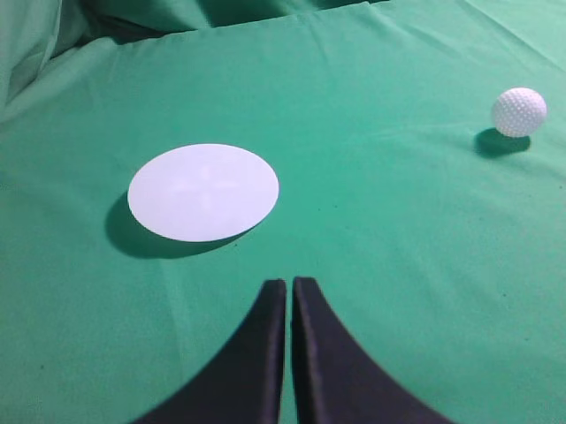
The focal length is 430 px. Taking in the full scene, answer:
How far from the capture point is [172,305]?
271 millimetres

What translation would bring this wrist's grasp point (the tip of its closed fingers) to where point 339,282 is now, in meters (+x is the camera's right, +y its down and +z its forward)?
(0.033, 0.021, 0.150)

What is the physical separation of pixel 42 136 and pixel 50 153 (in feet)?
0.135

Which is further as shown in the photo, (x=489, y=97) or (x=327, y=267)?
(x=489, y=97)

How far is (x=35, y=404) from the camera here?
231mm

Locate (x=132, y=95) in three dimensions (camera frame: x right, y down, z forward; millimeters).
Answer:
(-175, -119, 510)

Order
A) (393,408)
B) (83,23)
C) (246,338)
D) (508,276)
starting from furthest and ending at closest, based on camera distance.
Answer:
(83,23) > (508,276) > (246,338) > (393,408)

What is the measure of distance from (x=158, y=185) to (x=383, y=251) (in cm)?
18.5

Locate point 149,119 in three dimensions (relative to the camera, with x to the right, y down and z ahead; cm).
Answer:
(-14.0, -8.2, 46.0)

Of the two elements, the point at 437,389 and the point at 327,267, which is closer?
the point at 437,389

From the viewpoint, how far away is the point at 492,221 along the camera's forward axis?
0.297 metres

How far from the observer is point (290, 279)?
0.277 m

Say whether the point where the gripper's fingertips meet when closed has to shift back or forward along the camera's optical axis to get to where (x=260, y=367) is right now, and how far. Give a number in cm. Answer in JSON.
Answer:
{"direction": "back", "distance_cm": 4.5}

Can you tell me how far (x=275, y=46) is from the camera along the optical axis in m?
0.581

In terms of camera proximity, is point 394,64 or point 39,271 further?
point 394,64

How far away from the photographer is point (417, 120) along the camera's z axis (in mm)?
404

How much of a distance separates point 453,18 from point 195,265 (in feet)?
1.629

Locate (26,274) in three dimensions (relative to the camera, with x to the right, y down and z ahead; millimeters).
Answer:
(-177, 53, 304)

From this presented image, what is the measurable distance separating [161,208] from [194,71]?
27.4cm

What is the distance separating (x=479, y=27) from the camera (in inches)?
21.74

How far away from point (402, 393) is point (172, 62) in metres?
0.572

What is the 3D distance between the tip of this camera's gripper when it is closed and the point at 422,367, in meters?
0.137

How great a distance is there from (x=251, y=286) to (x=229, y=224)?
2.25 inches

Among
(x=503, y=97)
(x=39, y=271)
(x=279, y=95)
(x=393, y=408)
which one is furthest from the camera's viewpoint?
(x=279, y=95)

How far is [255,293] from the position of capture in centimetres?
27.1

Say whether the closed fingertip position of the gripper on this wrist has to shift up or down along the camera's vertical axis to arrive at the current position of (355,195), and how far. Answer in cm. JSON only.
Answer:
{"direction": "up", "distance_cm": 3.3}

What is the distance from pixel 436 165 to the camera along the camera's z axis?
34.9 centimetres
